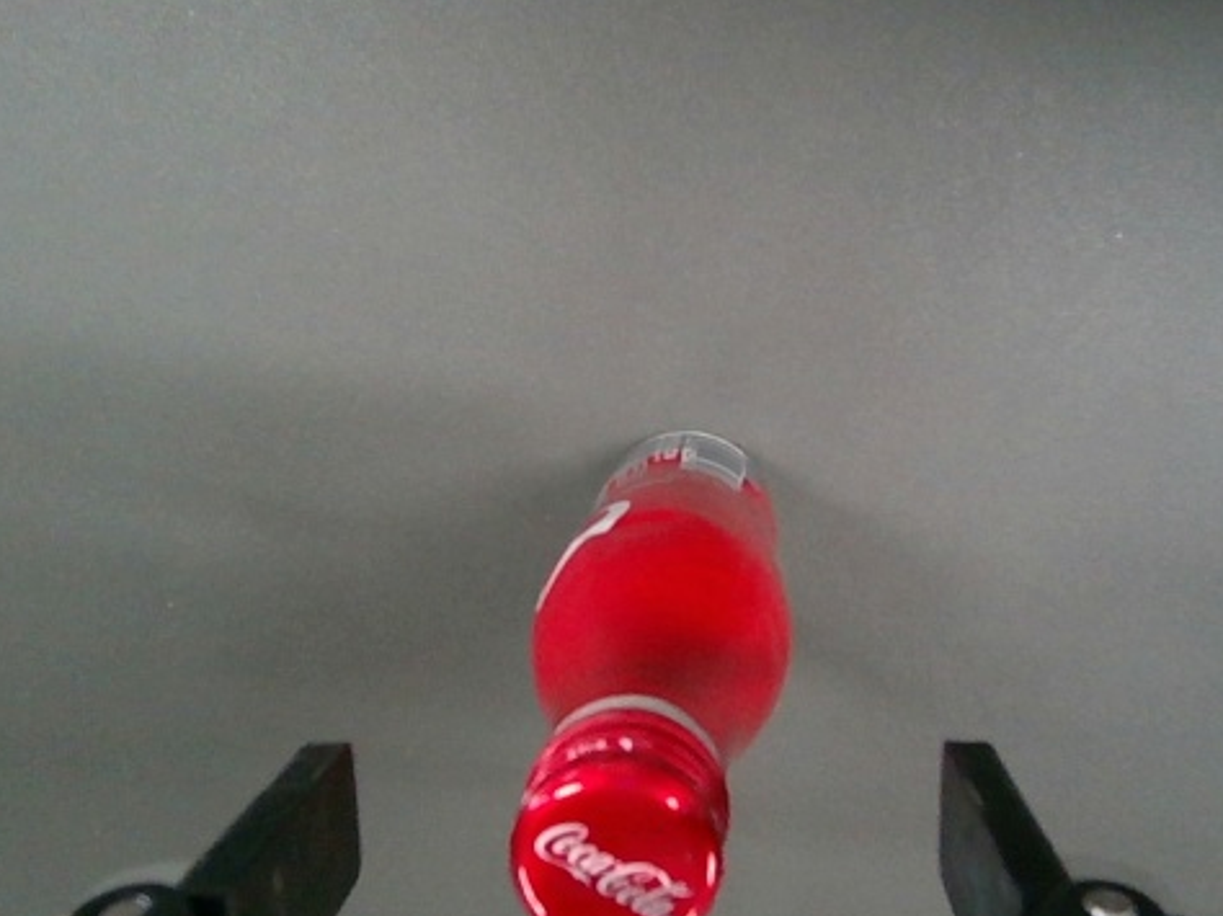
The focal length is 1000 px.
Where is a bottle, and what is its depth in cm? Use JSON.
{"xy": [664, 625], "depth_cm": 17.1}
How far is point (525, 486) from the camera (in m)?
0.30
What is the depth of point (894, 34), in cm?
28.1
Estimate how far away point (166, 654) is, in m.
0.31
